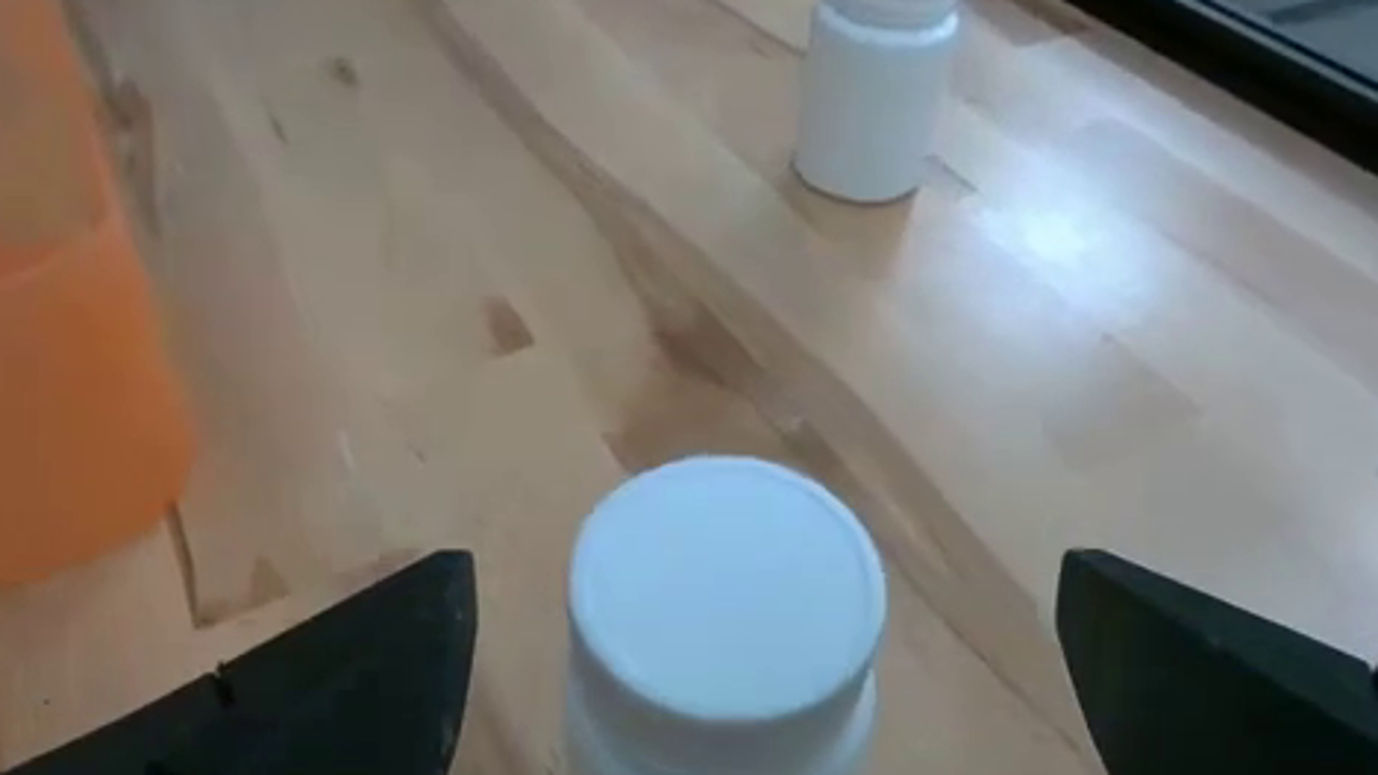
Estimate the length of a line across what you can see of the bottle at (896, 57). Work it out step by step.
Physical span ≈ 3.7 cm
Edge pixels: (810, 42), (946, 67)
Apparent span = √((946 − 810)² + (67 − 42)²) = 138 px
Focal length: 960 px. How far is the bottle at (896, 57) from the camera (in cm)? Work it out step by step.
Distance from the camera = focal length × physical span / apparent span = 960 × 3.7 / 138 = 25.7 cm
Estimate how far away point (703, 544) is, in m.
0.110
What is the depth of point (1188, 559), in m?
0.198
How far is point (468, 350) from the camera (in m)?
0.231
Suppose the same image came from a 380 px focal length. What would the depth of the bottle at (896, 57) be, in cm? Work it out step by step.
Distance from the camera = focal length × physical span / apparent span = 380 × 3.7 / 138 = 10.2 cm
